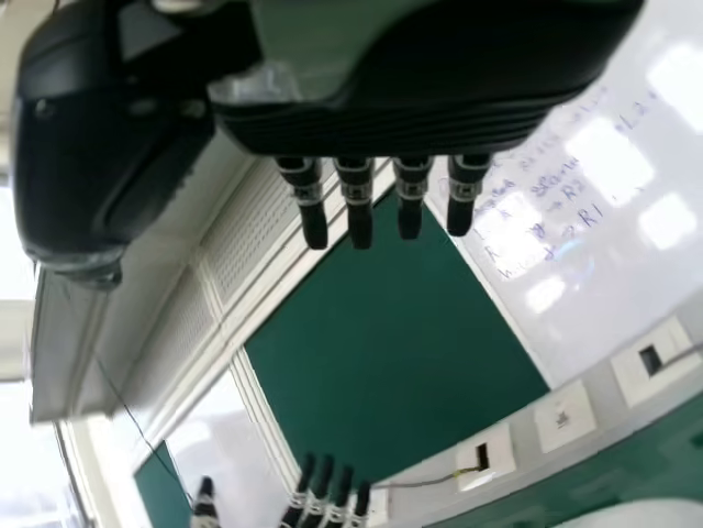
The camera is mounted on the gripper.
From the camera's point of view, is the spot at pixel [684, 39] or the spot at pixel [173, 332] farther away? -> spot at pixel [173, 332]
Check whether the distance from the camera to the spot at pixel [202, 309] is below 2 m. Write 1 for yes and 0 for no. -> 1
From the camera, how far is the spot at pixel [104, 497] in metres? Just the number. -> 1.71
